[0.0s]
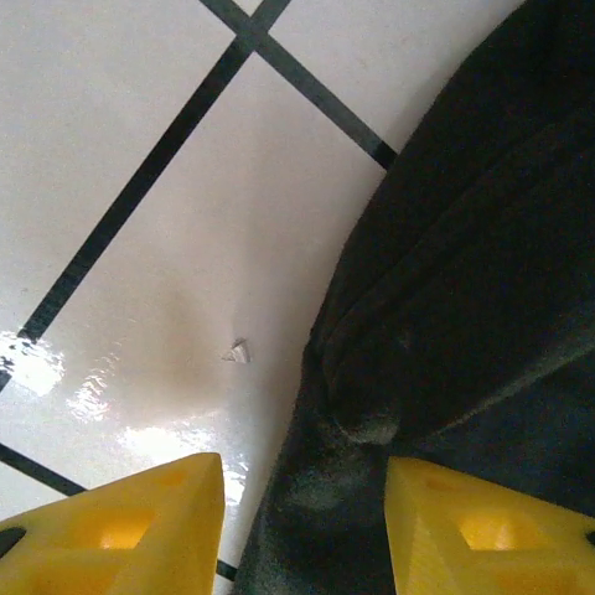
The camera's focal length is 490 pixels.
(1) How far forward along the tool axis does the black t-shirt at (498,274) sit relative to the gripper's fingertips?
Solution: 0.017 m
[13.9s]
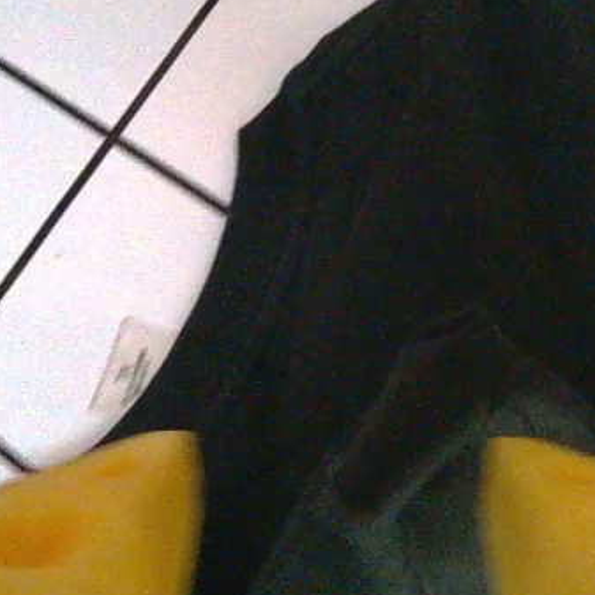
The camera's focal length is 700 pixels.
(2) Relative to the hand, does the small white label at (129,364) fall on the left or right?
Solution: left
